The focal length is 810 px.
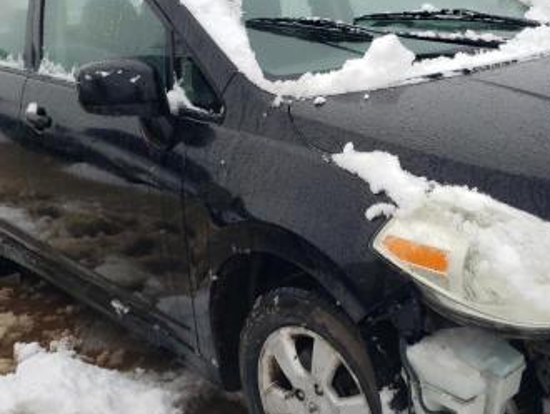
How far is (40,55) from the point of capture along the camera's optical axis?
3383 millimetres

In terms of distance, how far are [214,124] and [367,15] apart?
2.55 feet

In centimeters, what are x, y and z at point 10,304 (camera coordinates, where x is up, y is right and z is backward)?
(-48, -128, -415)

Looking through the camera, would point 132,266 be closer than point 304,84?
No

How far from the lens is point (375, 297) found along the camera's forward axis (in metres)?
1.89

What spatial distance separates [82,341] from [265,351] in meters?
1.55

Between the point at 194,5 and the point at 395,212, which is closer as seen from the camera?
the point at 395,212

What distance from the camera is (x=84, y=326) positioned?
150 inches

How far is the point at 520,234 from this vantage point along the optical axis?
172 centimetres

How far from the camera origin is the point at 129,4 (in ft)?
9.25

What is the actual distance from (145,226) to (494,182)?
1312mm

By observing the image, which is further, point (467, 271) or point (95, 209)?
point (95, 209)

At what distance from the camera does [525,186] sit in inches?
70.8

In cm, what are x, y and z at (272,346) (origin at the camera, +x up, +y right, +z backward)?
(-39, -1, -231)

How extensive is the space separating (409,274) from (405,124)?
0.45m

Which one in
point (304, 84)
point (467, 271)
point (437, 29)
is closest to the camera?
point (467, 271)

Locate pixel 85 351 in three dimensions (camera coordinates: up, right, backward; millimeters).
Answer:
(-611, -794, -3547)

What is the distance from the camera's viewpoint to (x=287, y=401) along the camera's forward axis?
2323 mm

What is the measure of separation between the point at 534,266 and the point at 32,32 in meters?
2.48

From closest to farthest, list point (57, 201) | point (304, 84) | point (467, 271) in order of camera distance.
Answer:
point (467, 271), point (304, 84), point (57, 201)

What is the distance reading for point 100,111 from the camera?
2.57 m

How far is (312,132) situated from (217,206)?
0.39m

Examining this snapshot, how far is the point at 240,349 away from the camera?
244 centimetres
